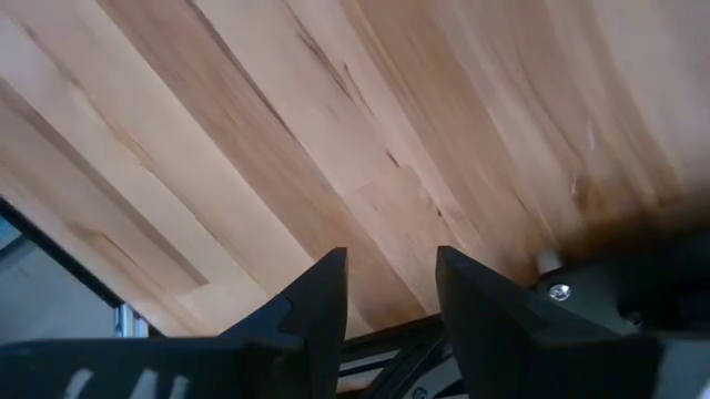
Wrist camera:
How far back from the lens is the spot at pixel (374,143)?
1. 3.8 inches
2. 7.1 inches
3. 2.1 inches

2

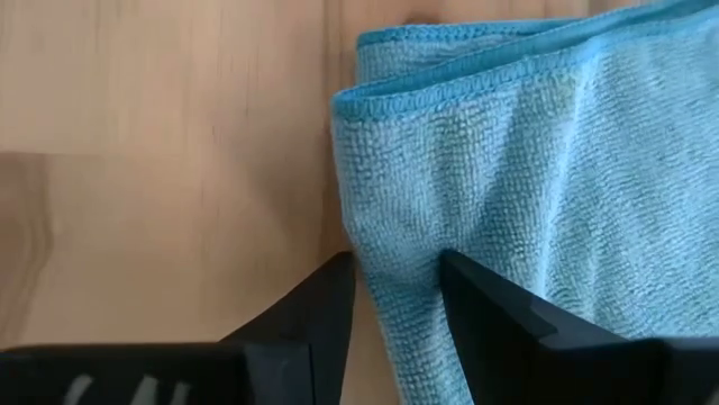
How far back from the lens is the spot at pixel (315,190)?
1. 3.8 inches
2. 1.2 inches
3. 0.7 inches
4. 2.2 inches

1

